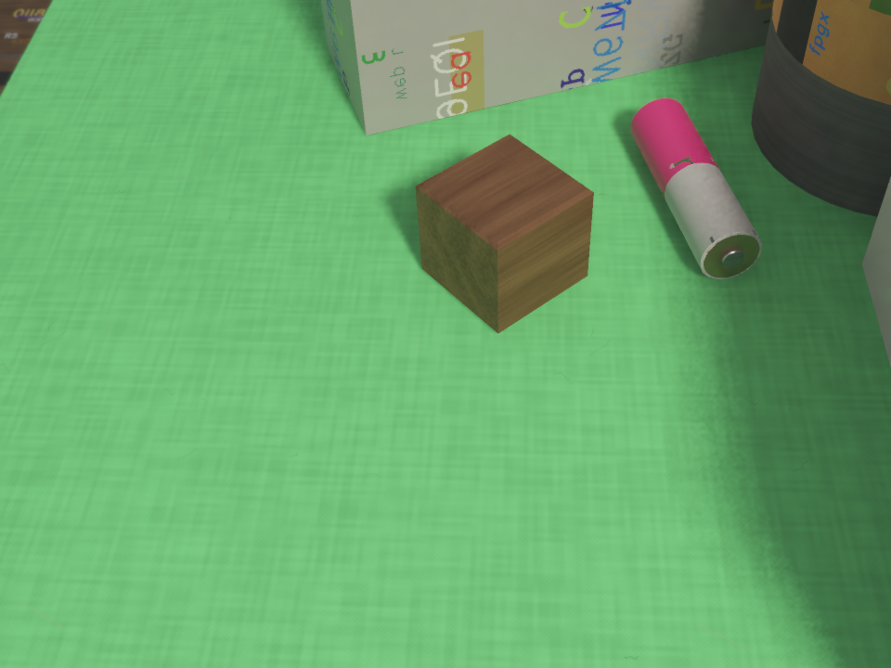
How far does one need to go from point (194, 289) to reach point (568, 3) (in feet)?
0.497

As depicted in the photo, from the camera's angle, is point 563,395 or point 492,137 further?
point 492,137

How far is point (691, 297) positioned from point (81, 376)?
0.173 metres

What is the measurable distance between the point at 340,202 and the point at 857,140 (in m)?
0.157

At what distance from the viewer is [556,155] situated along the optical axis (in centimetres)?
36.2

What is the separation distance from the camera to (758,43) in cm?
39.7

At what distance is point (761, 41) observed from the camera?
396mm

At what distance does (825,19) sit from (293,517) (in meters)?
0.198

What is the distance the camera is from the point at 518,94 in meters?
0.380

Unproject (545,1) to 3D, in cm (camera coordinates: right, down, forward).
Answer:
(3.2, -10.7, 35.6)

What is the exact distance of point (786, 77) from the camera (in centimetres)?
33.2

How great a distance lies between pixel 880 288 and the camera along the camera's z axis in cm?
30.6

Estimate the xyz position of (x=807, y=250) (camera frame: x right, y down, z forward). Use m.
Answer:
(0.107, -0.025, 0.328)

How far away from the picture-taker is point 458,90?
1.216 ft

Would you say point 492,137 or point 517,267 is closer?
point 517,267

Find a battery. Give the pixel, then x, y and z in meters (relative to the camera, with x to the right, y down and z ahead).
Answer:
[695, 190], at (0.073, -0.042, 0.322)

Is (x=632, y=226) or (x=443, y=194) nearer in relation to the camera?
(x=443, y=194)

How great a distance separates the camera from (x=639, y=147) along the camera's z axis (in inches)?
13.82
